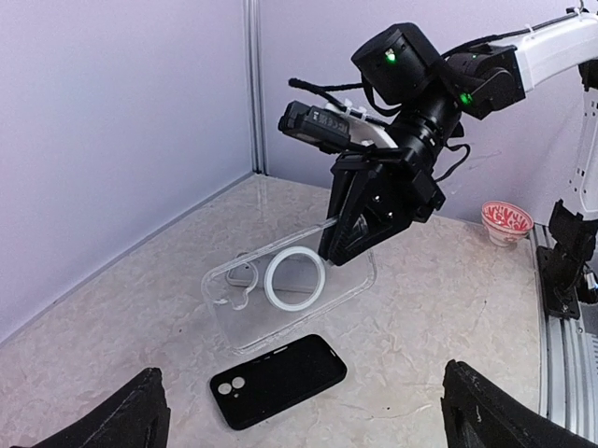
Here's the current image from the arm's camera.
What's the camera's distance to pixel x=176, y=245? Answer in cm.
Maybe 59.8 centimeters.
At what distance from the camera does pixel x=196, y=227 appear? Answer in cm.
Looks like 65.1 centimeters.
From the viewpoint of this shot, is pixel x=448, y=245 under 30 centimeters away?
no
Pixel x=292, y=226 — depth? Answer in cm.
About 64.9 centimeters from the camera.
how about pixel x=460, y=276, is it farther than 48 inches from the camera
no
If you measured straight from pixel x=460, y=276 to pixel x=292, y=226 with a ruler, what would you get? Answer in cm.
Around 32.8 centimeters, point to point.
